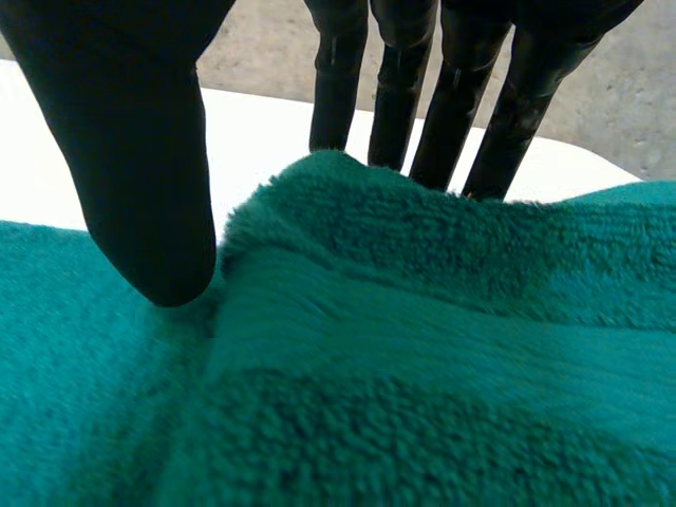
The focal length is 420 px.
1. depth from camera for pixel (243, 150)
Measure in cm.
33.2 cm.
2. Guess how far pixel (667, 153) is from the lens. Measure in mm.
510 mm.
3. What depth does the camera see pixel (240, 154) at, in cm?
32.5 cm.
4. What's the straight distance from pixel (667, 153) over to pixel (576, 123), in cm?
12.5 cm.
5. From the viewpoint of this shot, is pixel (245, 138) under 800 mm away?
Yep.
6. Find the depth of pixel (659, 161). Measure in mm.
515 mm.
